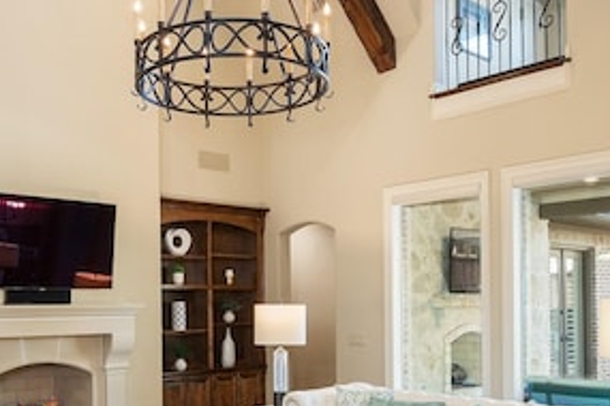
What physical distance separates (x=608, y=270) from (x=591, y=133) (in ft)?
3.44

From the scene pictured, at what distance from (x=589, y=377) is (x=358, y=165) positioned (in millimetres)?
2833

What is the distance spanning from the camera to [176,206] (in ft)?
25.3

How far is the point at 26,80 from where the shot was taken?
20.8 feet

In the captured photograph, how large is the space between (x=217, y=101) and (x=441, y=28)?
243 cm

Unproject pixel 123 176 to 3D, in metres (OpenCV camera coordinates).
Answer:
(-1.69, -0.24, 6.88)

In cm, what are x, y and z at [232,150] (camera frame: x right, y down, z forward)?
(-81, -55, 818)

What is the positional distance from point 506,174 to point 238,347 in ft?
11.4

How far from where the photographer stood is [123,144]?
691cm

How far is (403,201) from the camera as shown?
7.18 metres

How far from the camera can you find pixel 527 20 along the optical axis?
703cm

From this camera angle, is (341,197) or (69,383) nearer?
(69,383)

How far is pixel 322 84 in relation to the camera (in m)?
3.83

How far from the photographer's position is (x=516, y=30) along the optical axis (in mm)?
7361

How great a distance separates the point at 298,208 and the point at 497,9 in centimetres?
269

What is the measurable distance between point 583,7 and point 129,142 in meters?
3.90

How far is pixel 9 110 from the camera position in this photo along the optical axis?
620 cm

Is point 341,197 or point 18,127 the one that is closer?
point 18,127

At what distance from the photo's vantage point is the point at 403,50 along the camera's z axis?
7.25m

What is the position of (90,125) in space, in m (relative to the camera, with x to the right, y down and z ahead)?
(-1.93, -0.69, 6.71)

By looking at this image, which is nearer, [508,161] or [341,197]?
[508,161]
